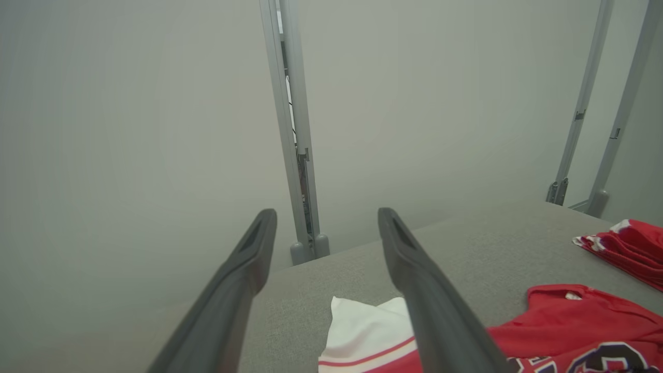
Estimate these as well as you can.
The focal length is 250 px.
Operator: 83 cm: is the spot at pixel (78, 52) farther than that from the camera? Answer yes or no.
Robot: no
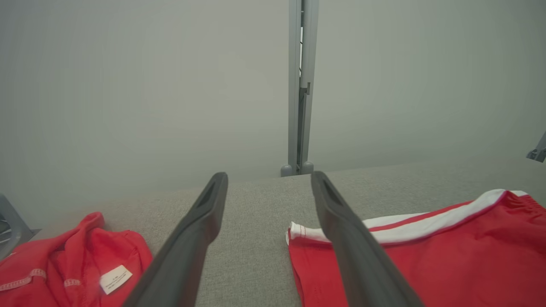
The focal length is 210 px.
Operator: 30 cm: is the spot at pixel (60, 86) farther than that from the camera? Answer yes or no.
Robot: yes
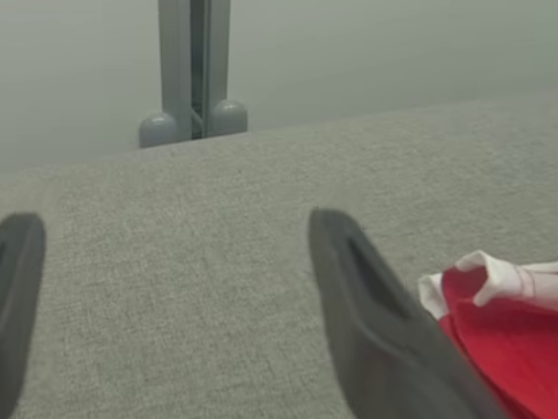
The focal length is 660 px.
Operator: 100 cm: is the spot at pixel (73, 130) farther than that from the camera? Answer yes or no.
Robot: no
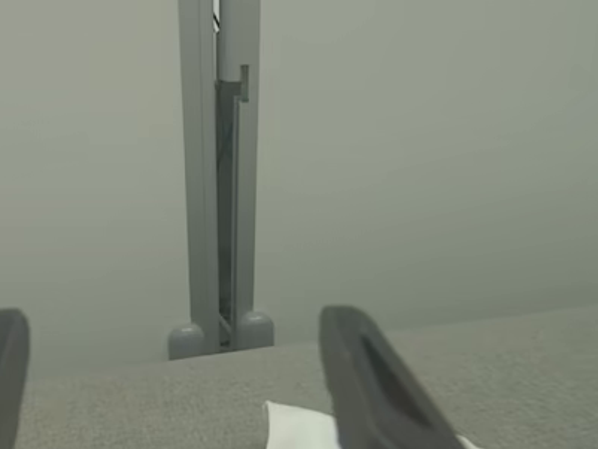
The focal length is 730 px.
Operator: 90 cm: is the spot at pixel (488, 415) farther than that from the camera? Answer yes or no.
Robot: no
